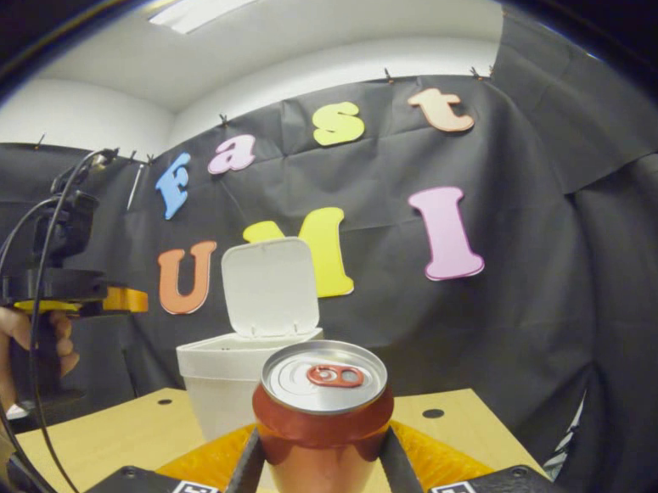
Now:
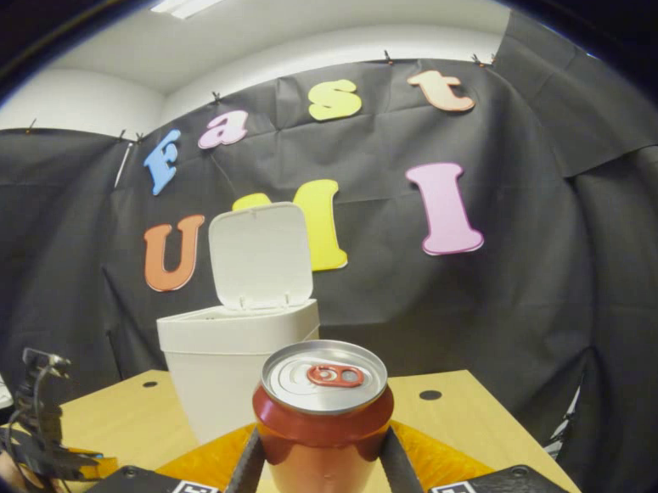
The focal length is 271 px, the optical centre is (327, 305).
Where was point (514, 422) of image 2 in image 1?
[513, 440]
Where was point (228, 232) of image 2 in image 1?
[239, 264]
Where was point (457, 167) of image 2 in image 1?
[457, 191]
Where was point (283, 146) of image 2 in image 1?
[290, 172]
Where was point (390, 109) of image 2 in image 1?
[393, 131]
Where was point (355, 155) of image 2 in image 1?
[359, 181]
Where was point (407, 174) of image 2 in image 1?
[410, 200]
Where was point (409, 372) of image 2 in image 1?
[413, 392]
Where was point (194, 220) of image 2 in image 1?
[206, 246]
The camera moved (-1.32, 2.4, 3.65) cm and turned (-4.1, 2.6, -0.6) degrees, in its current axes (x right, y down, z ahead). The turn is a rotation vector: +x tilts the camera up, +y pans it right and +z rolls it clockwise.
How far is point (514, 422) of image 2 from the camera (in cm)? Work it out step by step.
Match in image 1: (513, 440)
Lens distortion: too large to triangulate
Depth by eye: about 37.9 cm
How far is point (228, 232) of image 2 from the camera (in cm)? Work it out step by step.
Match in image 1: (239, 264)
Lens distortion: too large to triangulate
Depth by eye: about 46.6 cm
